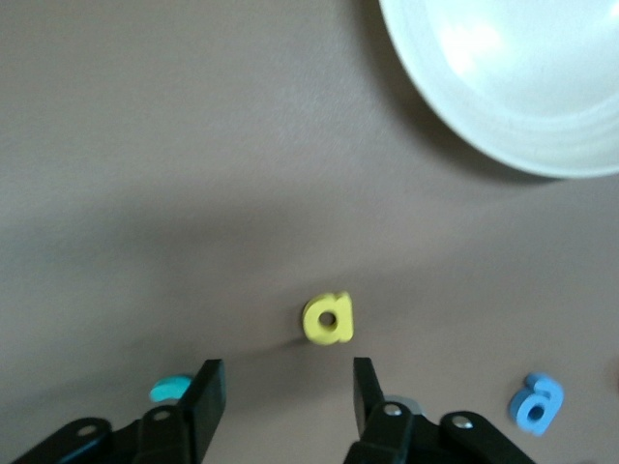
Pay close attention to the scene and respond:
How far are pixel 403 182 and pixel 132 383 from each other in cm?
17.6

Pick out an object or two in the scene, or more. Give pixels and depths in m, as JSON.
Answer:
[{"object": "teal letter", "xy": [170, 388], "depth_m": 0.192}]

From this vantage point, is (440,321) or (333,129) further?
(440,321)

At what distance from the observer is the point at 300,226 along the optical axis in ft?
0.625

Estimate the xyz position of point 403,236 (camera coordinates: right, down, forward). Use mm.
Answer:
(48, 0, 198)

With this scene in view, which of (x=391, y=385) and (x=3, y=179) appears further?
(x=391, y=385)

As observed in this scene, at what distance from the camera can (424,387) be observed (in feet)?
0.708

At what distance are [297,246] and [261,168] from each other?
4.3 cm

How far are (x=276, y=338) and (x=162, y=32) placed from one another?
158mm

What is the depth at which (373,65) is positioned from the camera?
0.591 feet

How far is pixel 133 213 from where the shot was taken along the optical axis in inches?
7.09

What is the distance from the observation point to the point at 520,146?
177mm

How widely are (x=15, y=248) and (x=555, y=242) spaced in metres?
0.279

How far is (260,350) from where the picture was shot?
20.0 cm

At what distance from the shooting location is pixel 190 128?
0.578ft

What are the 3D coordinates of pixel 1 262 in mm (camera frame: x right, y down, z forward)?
(-148, 13, 177)

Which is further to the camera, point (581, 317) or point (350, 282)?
point (581, 317)

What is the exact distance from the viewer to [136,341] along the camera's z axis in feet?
0.629
